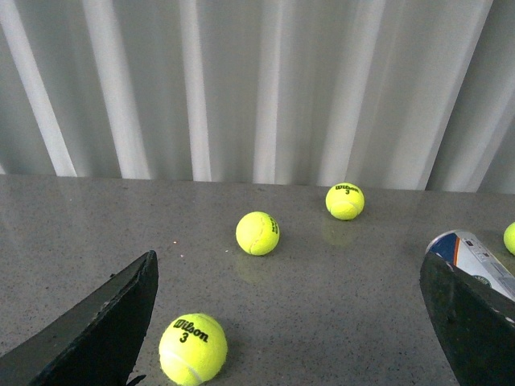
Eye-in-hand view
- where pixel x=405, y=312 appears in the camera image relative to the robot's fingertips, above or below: below
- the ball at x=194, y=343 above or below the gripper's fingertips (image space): below
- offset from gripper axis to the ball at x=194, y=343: left: 7 centimeters, down: 21 centimeters
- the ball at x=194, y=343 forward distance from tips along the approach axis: 12 centimeters
